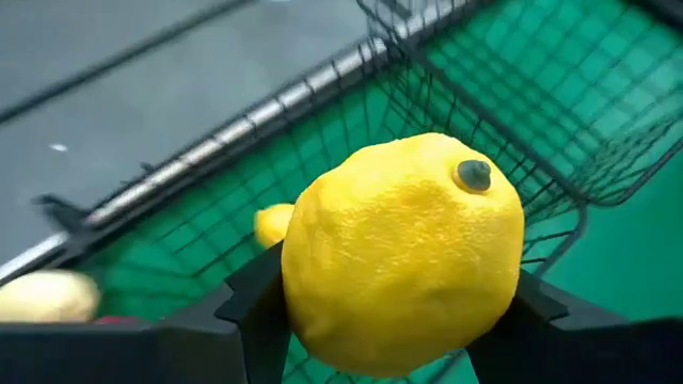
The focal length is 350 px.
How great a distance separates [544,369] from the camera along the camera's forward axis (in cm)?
6.0

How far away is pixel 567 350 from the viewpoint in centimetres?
5.5

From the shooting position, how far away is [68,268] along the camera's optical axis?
330 millimetres

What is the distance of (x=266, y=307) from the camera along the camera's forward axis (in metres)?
0.071

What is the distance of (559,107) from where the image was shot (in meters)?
0.407

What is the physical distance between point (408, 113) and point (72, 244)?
1.214ft

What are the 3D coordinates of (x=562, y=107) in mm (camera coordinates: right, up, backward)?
(260, 104, -407)

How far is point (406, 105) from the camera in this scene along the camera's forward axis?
0.407 metres

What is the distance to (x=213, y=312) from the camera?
2.42 inches

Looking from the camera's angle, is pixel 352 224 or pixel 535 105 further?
pixel 535 105

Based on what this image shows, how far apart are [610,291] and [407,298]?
36.2 centimetres

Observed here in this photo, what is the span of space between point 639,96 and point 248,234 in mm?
484

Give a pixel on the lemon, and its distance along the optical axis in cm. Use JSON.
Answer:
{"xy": [403, 251], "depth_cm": 6.6}

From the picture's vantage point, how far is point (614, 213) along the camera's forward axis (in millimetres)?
354

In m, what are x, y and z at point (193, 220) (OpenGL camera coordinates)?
(-0.153, -0.026, -0.352)

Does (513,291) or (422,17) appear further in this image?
(422,17)

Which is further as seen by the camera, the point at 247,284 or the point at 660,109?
the point at 660,109

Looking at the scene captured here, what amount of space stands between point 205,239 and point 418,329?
12.47 inches
